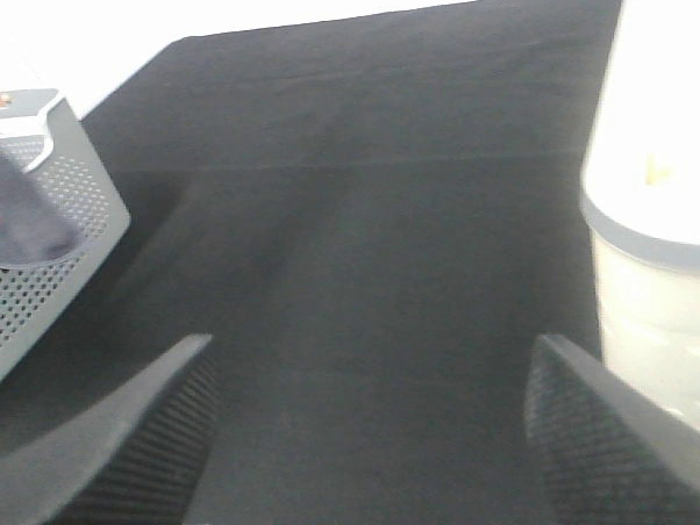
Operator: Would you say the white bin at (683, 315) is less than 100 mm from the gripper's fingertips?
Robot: nope
